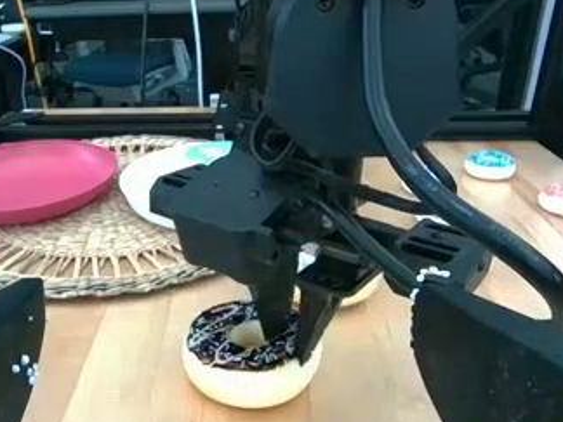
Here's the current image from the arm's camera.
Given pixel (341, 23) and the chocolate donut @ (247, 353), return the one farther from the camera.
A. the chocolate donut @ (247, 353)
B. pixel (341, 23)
A
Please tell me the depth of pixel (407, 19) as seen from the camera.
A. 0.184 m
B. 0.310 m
A
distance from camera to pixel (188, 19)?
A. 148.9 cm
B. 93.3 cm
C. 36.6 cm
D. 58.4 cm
B
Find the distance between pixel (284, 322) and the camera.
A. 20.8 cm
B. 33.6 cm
B
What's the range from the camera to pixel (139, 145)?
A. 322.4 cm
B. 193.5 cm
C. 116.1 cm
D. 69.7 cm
D
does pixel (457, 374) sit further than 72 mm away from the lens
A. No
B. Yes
B
